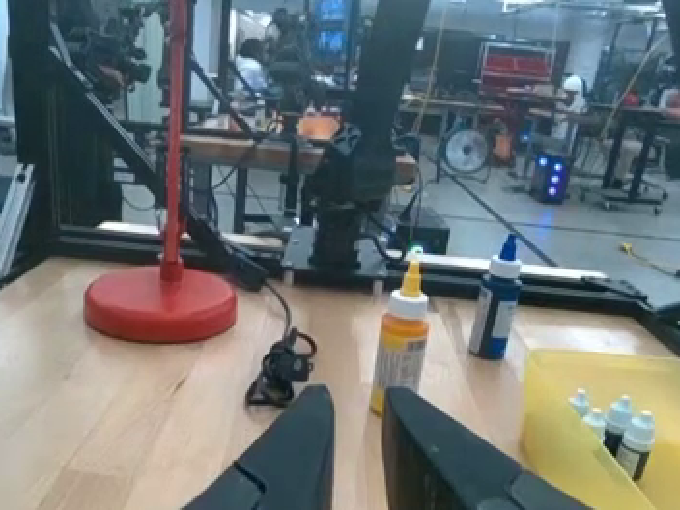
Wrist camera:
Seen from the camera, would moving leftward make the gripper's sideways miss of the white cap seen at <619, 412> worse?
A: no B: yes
B

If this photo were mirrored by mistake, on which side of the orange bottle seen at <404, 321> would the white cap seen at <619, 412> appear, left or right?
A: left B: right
A

